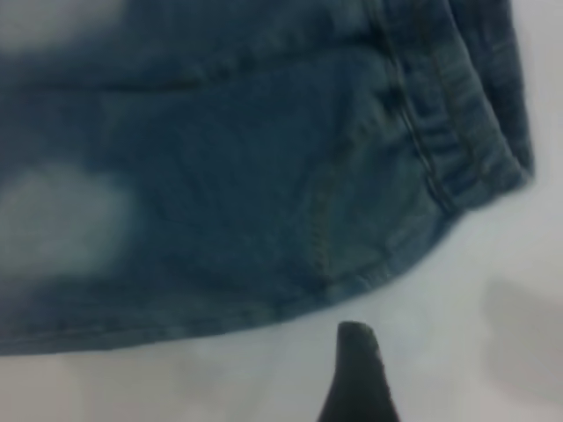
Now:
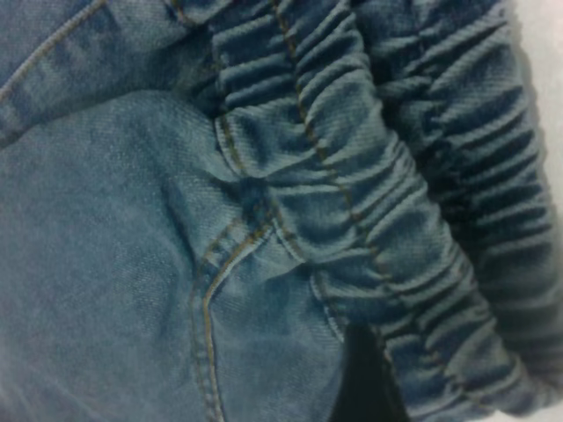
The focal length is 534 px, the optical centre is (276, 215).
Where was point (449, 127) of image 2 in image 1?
[483, 62]
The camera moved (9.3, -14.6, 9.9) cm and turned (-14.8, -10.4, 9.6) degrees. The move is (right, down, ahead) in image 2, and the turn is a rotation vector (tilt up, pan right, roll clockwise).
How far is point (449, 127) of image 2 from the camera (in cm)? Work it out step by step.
Match in image 1: (483, 62)
Lens distortion: small
Corrected for the turn = (483, 62) rotated by (14.8, 10.4, -9.6) degrees = (593, -180)
Shift in y = -180 - 127 = -307 px
Pixels from centre = -180 - 215 = -395 px
Depth = (focal length * move down - pixels from centre * move ahead) / shift = (534 * (-14.6) - (-395) * 9.9) / (-307) = (-7796.4 - (-3910.5)) / (-307) = -3885.9 / (-307) = 12.7 cm
